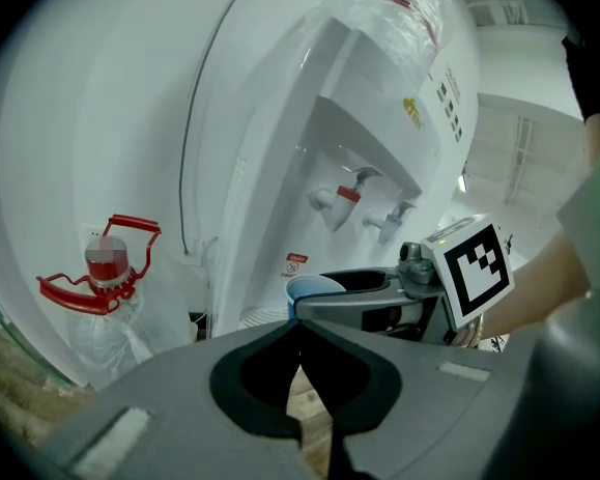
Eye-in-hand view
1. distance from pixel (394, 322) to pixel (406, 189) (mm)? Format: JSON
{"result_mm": 218}
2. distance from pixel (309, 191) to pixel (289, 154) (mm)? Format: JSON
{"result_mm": 63}
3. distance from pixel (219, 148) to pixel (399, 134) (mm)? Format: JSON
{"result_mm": 345}
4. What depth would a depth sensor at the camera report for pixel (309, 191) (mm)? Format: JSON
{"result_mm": 183}
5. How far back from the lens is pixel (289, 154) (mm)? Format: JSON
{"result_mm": 125}
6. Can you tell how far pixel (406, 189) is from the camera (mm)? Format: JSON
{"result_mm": 228}
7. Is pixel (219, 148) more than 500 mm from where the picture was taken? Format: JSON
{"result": false}
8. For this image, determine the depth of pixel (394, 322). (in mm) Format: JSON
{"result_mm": 109}
